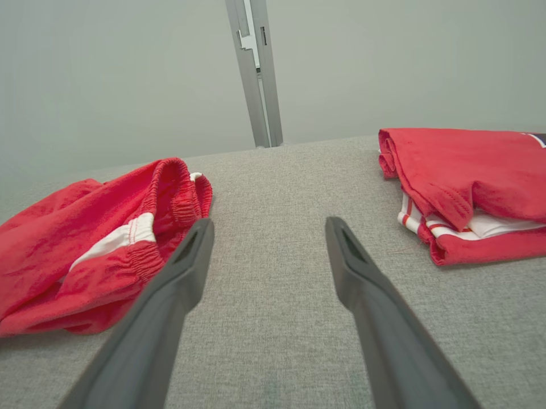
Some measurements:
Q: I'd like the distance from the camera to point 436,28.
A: roughly 0.569 meters
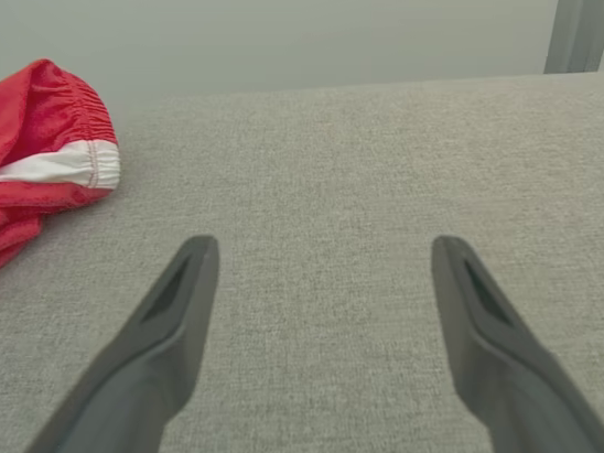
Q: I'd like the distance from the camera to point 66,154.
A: roughly 0.247 meters
